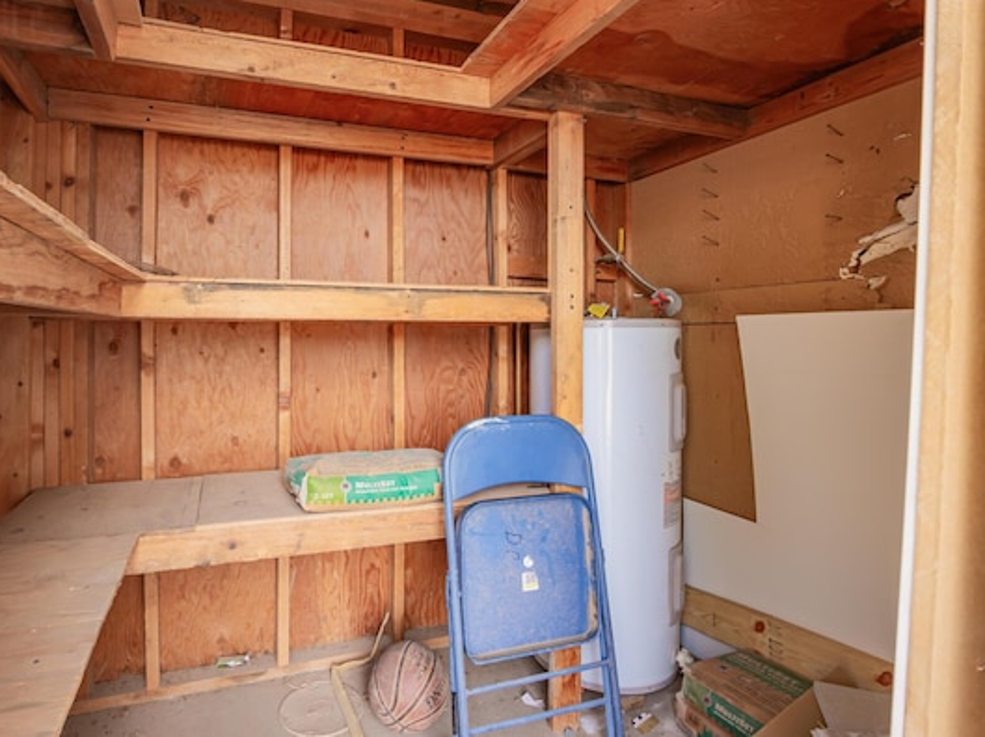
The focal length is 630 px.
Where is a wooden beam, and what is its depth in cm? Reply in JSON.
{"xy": [265, 127], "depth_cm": 206.1}
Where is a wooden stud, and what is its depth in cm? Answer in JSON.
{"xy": [151, 324], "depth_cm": 201.8}
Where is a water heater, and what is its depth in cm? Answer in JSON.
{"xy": [632, 482], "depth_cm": 198.2}
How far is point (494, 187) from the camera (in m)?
2.385
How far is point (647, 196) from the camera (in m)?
2.479
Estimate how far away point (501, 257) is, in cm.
237.8
